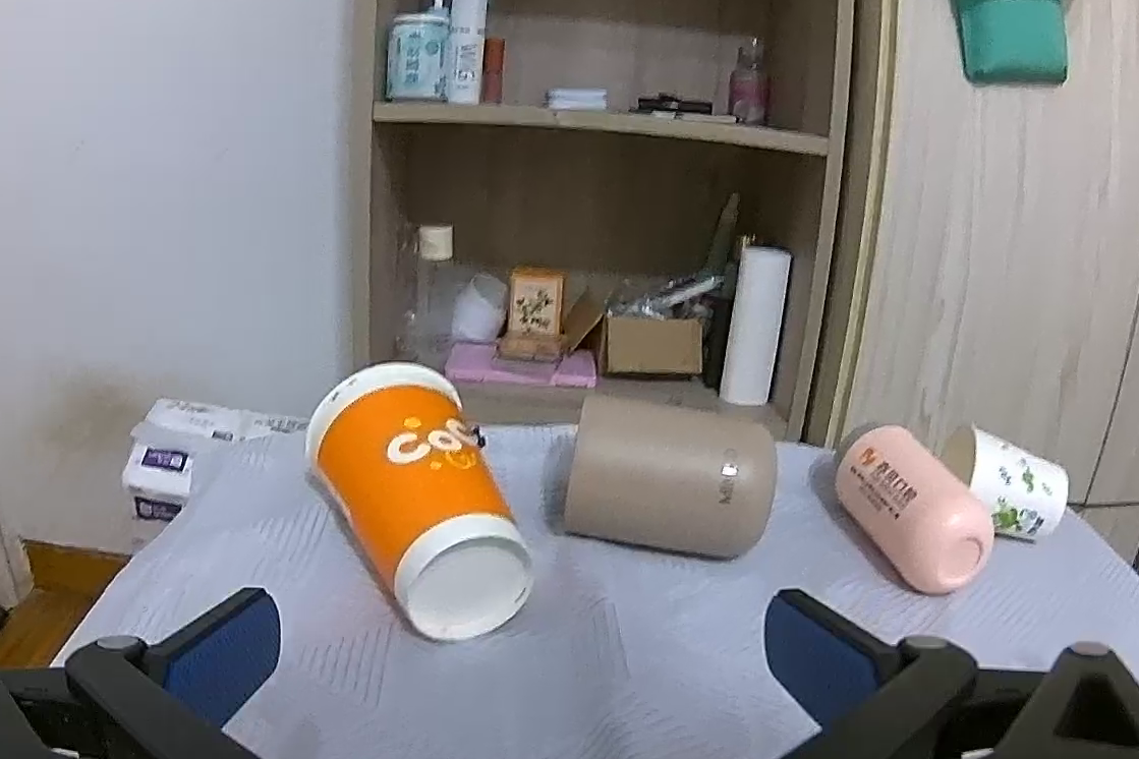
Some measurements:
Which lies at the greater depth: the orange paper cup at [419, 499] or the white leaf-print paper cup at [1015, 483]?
the white leaf-print paper cup
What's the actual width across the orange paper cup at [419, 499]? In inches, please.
2.8 in
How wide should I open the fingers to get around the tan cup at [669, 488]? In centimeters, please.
7.4 cm
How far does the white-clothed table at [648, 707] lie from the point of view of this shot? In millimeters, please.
282 mm
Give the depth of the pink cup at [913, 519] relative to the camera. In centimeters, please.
35.3 cm
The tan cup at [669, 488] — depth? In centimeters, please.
36.2 cm
